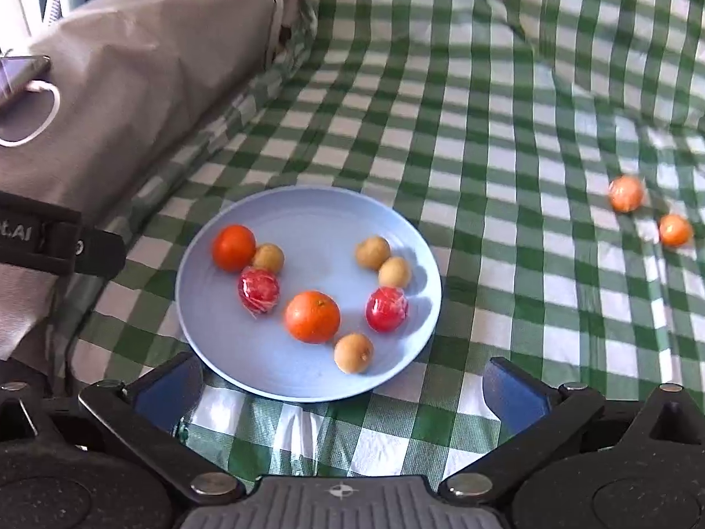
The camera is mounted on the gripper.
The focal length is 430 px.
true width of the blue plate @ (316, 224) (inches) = 7.6
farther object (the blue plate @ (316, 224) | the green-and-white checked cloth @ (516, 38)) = green-and-white checked cloth
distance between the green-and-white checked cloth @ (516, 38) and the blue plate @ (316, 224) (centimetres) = 39.6
